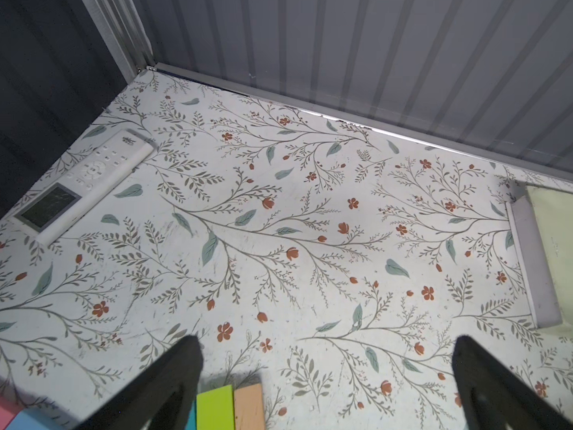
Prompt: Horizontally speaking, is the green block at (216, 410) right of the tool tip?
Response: no

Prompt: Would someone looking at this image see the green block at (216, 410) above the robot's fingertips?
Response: no

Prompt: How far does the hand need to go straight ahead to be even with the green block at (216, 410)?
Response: about 6.6 cm

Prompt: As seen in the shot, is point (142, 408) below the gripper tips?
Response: yes

